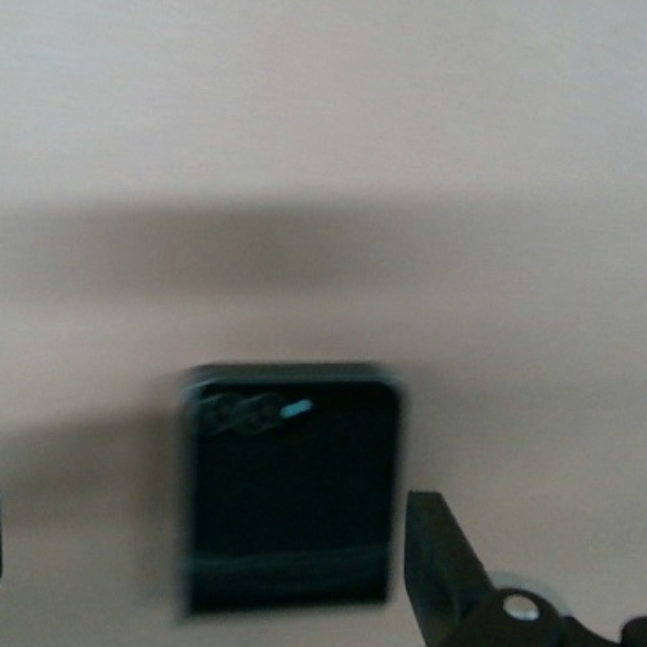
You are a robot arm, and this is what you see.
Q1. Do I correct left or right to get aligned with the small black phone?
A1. right

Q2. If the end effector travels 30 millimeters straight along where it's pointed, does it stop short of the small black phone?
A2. yes

